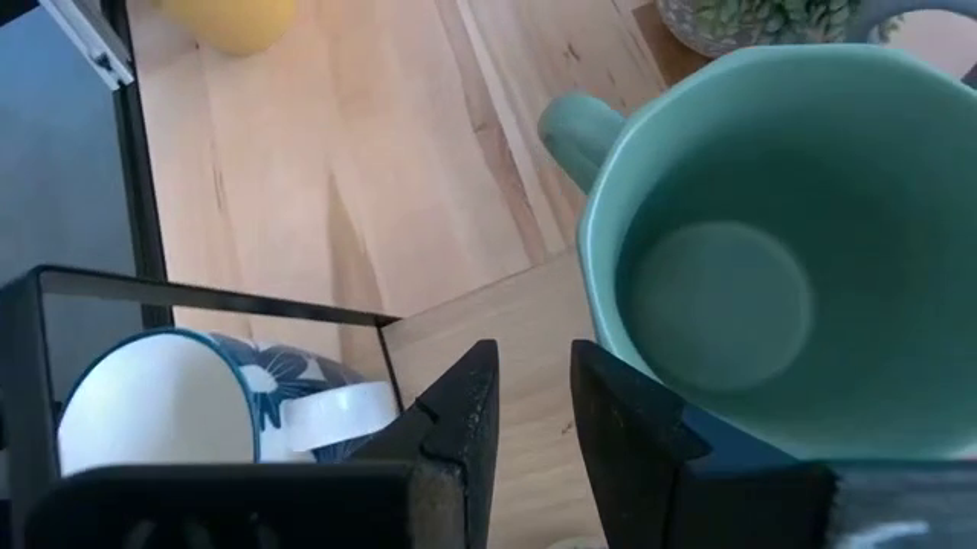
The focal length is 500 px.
Moving forward 12cm along where it's aimed, does the hand stay short of the yellow mug at column 238, row 25? Answer yes or no.
Yes
Moving forward 7cm along where it's aimed, does the hand stay short of the blue-flowered white mug at column 191, row 397? Answer yes or no.
No
Moving forward 5cm along where it's aimed, does the hand stay short of the teal-green mug at column 779, row 234? Answer yes or no.
Yes
Vertical offset of the teal-green mug at column 779, row 234 w.r.t. gripper axis, end-effector frame. (Unit: cm) Round it. Reply in plain English.
A correction of 1cm up.
